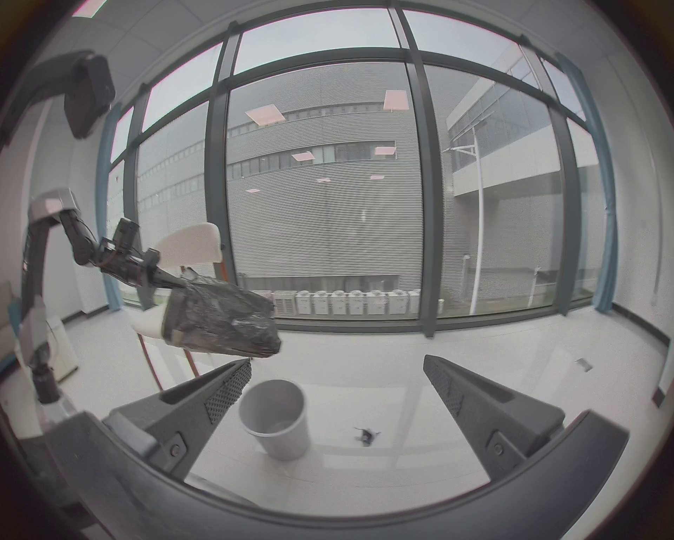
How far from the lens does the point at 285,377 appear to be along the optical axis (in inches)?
33.04

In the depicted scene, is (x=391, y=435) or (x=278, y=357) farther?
(x=278, y=357)

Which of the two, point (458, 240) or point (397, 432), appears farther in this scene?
point (458, 240)

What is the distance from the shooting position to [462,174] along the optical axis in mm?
937

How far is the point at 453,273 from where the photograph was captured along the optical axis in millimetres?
1097

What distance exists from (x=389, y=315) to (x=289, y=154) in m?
1.317

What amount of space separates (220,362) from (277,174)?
126.5 cm

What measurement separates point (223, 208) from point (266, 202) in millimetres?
341

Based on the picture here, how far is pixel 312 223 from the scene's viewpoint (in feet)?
3.883

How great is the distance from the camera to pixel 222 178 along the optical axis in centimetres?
112.8

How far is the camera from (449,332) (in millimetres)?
1081

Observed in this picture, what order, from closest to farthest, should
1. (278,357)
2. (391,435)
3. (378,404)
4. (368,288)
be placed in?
1. (391,435)
2. (378,404)
3. (278,357)
4. (368,288)

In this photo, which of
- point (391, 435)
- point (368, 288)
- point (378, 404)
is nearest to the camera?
point (391, 435)

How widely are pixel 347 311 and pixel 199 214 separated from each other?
142.3cm

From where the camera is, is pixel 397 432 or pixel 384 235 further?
pixel 384 235

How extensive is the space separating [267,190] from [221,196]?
35.7 cm

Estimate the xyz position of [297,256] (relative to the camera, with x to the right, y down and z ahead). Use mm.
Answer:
(-267, -106, 1252)

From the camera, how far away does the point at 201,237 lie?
745 millimetres

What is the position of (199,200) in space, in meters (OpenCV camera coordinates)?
(-1.109, -0.578, 1.220)

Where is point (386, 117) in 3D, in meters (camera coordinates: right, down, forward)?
(0.332, -1.003, 0.946)

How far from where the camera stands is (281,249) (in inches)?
49.38

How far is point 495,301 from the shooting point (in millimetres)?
1092

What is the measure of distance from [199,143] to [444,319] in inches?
93.35
